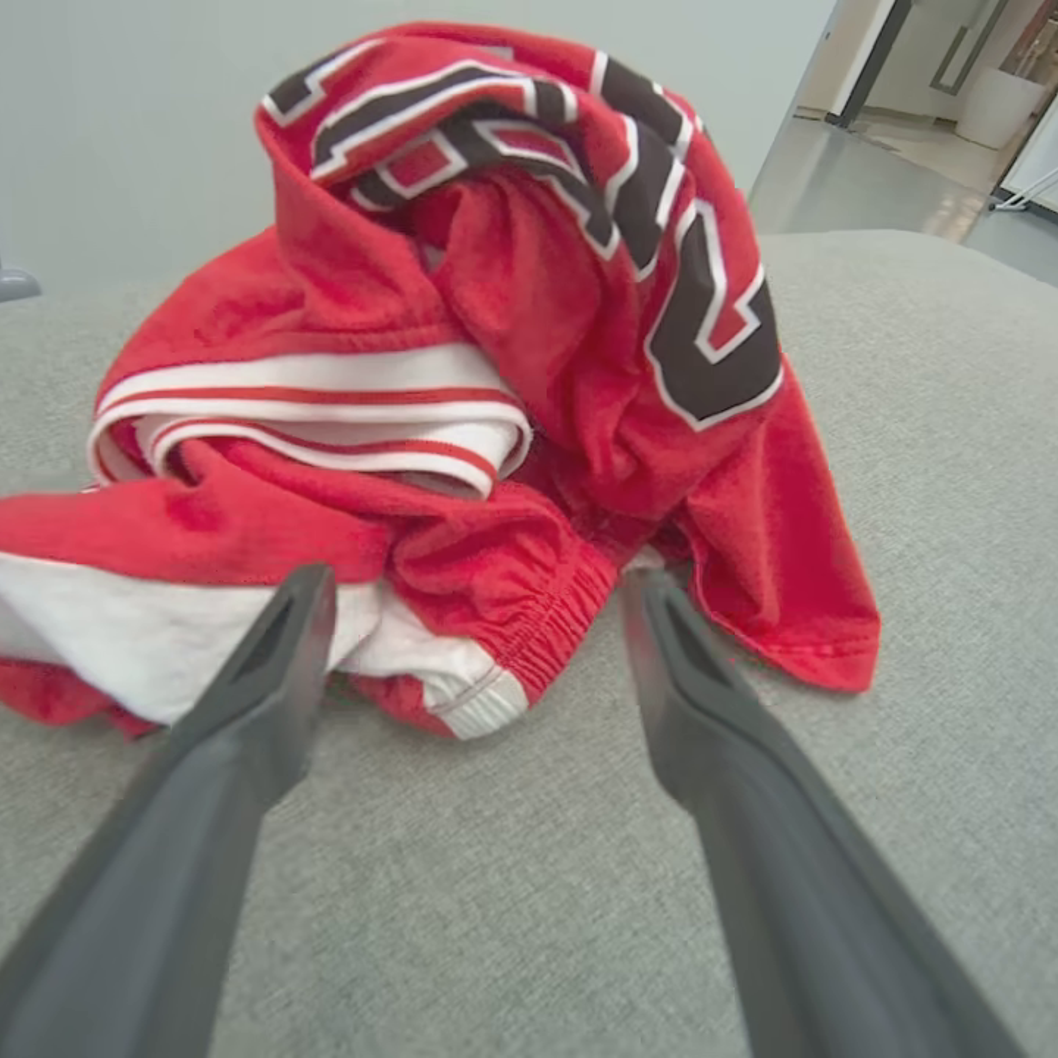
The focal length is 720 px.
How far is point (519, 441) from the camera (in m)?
0.190
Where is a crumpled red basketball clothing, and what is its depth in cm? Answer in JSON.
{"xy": [468, 369], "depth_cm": 17.9}
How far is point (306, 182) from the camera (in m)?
0.156
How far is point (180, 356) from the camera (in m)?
0.183
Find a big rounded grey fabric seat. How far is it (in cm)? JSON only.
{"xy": [982, 588], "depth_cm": 30.0}
